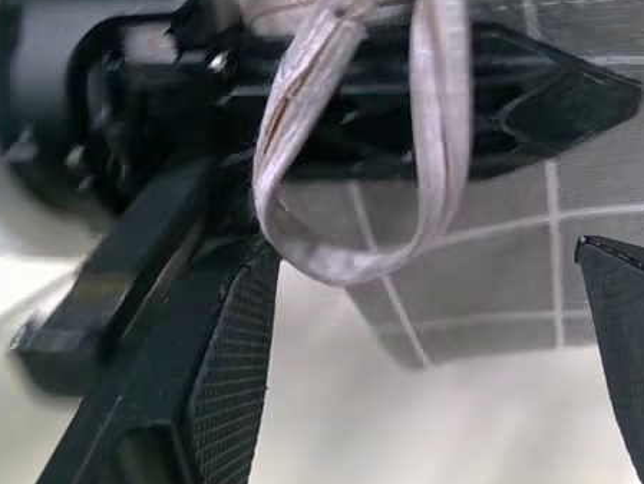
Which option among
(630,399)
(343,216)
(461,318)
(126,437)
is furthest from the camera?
(461,318)

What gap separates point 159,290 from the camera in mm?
91

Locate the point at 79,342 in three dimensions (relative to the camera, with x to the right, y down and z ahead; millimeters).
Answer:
(-31, 13, 78)

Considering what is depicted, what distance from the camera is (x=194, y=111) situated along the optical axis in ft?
0.347

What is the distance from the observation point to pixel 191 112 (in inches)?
4.18

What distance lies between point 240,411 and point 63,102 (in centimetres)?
6.3

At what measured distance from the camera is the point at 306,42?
0.293 ft

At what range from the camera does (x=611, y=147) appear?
0.116m

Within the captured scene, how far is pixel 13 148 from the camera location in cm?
10.9

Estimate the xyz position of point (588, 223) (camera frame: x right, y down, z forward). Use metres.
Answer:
(0.064, -0.004, 0.131)

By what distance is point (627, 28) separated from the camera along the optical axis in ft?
0.324

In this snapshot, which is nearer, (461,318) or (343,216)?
(343,216)

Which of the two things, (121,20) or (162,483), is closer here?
(162,483)

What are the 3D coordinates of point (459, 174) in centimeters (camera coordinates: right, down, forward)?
(2.3, -1.1, 9.3)

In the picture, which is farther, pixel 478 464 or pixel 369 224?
pixel 478 464

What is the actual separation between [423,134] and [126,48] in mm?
55

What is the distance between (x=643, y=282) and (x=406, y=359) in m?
0.128

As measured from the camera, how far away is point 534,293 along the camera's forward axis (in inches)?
6.26

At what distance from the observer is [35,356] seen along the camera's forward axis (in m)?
0.079

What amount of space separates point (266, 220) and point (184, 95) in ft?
0.095

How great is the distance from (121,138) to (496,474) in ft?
0.479

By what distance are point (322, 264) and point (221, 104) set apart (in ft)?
0.113

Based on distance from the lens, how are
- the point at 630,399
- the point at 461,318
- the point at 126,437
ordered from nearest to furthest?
the point at 126,437 → the point at 630,399 → the point at 461,318
